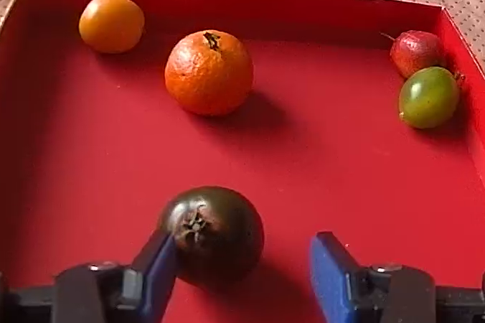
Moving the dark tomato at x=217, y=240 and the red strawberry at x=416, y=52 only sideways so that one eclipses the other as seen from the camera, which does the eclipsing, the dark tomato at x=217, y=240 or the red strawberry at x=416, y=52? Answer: the dark tomato
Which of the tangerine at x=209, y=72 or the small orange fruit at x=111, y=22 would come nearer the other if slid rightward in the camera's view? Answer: the small orange fruit
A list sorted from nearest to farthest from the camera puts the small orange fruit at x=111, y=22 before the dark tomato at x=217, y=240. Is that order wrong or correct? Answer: wrong
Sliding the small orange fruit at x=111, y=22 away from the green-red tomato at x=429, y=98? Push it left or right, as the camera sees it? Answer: left
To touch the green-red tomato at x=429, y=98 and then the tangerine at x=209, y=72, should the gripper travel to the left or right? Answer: left
